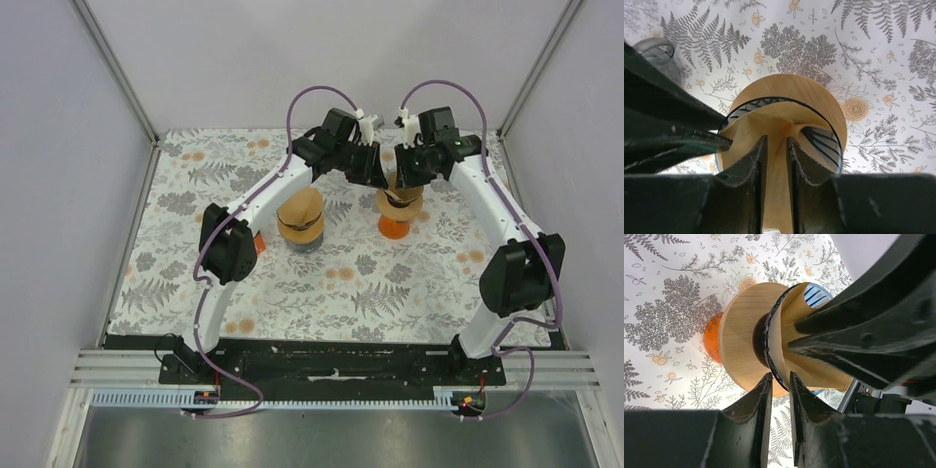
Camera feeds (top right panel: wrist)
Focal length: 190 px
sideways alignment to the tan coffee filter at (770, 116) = Left: 4 mm
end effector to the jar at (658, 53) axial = 203 mm
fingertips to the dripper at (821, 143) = 34 mm
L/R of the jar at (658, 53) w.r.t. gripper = Left
